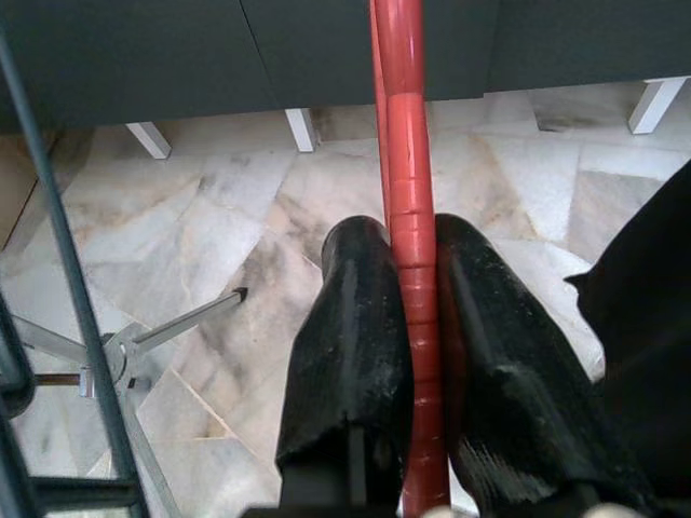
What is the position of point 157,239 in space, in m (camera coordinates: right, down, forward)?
(-0.467, -0.045, 1.074)

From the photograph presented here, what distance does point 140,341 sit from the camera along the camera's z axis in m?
0.664

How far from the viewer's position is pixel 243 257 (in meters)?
0.990

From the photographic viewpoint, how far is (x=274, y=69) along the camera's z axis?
2.401 ft

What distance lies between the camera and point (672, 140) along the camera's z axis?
0.940 m

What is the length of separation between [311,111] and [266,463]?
0.862 metres

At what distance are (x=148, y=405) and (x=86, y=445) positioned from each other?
130mm

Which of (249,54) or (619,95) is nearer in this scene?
(249,54)

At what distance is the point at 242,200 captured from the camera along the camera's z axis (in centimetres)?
107.7

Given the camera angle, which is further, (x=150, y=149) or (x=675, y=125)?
(x=150, y=149)

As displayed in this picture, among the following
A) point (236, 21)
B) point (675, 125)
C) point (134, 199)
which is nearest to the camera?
point (236, 21)

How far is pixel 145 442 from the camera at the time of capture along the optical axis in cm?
64.8

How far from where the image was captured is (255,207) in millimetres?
1054

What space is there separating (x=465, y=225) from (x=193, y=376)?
0.889 meters

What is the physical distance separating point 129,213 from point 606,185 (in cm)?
114.3

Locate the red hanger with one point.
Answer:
(409, 172)

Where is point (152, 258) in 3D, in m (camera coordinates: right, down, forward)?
(-0.465, 0.003, 1.046)

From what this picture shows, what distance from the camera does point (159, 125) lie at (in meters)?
1.296
